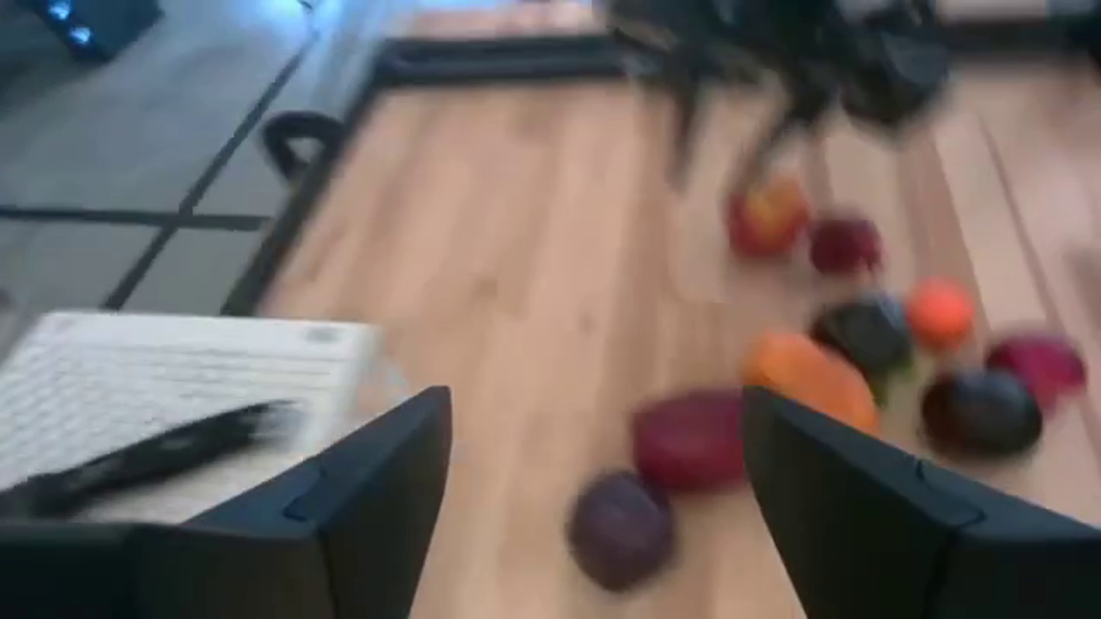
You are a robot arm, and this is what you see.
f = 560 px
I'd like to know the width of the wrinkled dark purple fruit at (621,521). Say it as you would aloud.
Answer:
Six centimetres
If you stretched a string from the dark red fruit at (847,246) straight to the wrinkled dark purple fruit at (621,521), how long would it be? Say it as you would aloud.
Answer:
Twenty-six centimetres
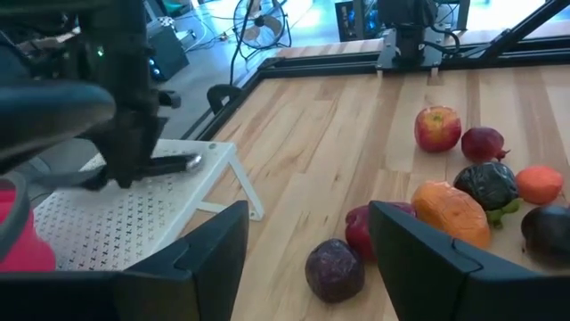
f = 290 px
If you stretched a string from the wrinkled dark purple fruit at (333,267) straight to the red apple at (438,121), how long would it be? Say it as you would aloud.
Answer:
Twenty-six centimetres
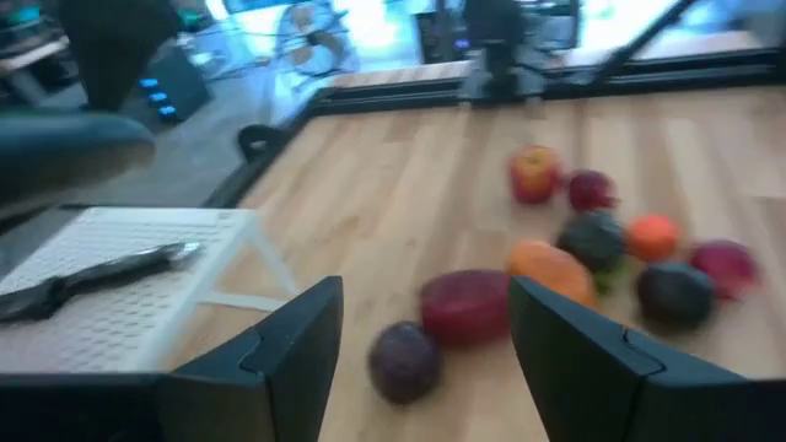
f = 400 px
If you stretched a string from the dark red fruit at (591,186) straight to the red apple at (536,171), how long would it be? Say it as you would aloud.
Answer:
Six centimetres
